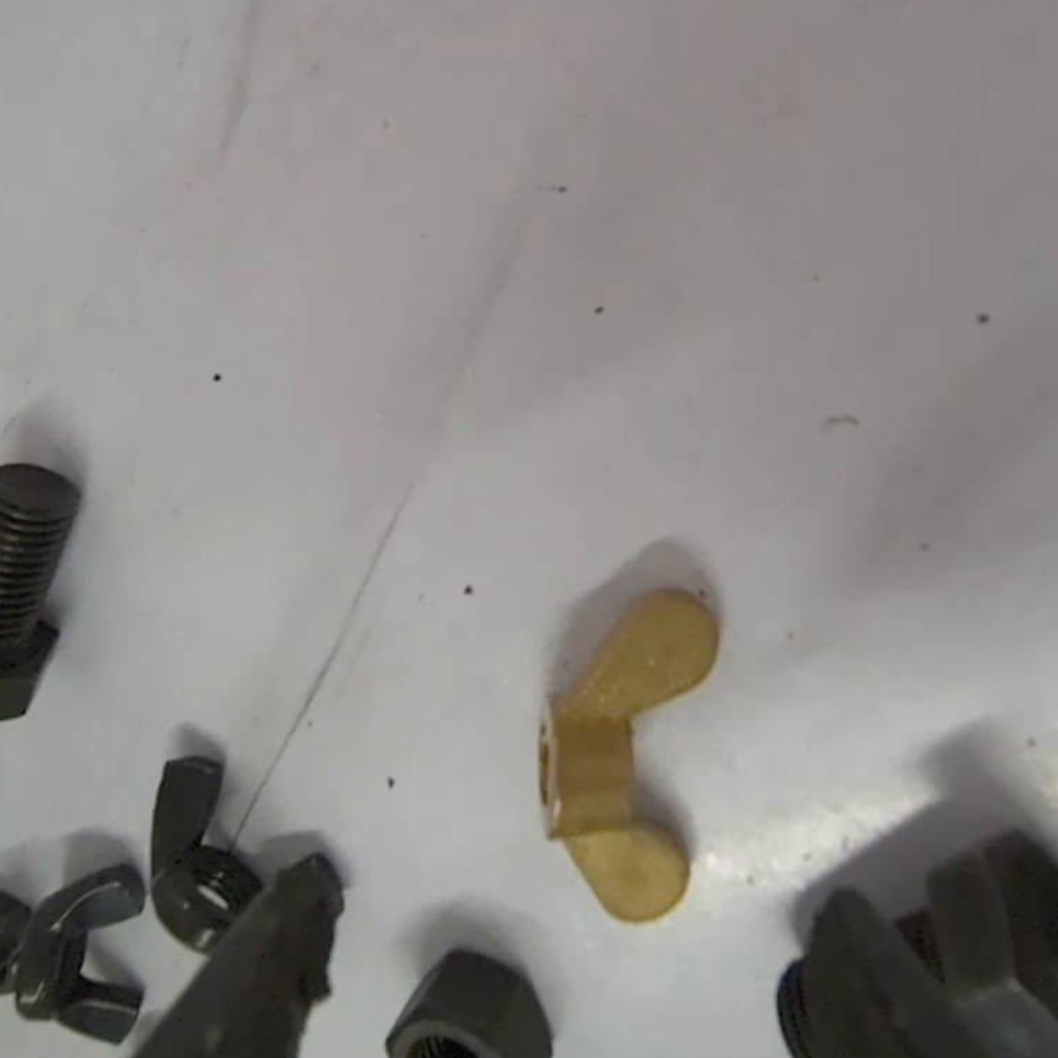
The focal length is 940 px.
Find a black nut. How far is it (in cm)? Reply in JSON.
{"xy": [470, 1037], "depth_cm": 14.7}
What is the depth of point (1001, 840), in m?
0.117
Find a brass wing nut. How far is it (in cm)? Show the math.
Location: (656, 652)
Opposite edges: (602, 904), (640, 597)
Size in the image = sqrt((640 - 602)^2 + (904 - 597)^2) = 309 px
Physical size ≈ 4.5 cm
Distance from the camera = focal length * physical size / size in the image = 940 * 4.5 / 309 = 13.7 cm
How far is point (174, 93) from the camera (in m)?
0.145
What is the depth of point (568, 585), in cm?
14.0
